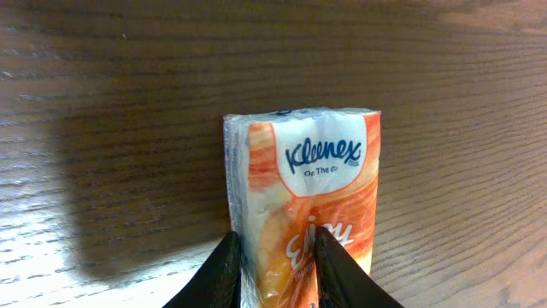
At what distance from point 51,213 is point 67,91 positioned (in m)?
0.04

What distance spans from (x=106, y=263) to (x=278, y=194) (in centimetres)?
6.1

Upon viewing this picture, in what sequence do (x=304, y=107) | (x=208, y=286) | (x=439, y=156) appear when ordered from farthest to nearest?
(x=439, y=156), (x=304, y=107), (x=208, y=286)

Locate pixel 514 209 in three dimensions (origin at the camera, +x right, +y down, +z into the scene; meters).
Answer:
(0.179, 0.041, 0.202)

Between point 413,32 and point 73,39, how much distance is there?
5.35 inches

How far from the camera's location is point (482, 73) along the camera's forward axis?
0.521 feet

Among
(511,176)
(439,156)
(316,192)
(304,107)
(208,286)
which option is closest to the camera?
(208,286)

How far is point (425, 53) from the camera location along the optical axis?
13.6 centimetres

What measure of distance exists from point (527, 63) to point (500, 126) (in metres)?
0.04

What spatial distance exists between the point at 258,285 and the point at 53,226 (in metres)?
0.06

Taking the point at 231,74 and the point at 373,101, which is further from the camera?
the point at 373,101

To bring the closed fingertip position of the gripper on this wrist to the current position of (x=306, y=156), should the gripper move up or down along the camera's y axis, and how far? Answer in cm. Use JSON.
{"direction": "up", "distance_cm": 3.4}

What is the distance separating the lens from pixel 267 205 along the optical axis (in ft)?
0.25

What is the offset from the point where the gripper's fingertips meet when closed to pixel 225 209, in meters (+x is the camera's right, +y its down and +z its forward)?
(-0.017, -0.014, 0.009)

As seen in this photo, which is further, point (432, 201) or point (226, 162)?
point (432, 201)

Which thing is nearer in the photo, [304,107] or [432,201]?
[304,107]

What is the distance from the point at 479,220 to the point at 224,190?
17.9 centimetres

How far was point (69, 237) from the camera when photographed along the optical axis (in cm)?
8.3

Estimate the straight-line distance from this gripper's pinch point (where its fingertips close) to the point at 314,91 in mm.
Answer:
64

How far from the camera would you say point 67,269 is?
0.276 feet

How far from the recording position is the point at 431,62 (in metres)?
0.14

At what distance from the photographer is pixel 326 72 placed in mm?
113

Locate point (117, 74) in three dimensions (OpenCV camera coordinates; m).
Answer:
(-0.046, -0.023, 0.082)

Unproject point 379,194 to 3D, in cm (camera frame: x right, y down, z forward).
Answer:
(5.4, 2.1, 13.8)

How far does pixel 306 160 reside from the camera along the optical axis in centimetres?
7.9

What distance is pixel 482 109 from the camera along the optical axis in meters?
0.16

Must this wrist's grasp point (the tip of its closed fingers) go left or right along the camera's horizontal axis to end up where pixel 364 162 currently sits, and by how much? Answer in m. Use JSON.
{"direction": "right", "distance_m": 0.031}
